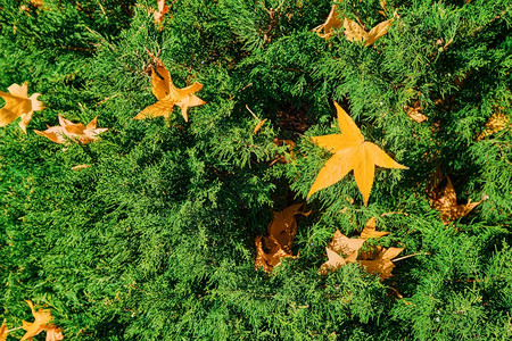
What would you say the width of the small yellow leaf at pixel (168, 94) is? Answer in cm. Looks like 9.6cm.
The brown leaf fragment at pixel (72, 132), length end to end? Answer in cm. Best guess, 10.5cm.
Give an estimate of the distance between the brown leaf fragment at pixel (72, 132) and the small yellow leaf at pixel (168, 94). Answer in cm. Just about 18.6cm.
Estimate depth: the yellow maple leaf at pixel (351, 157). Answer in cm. 61.1cm or so.
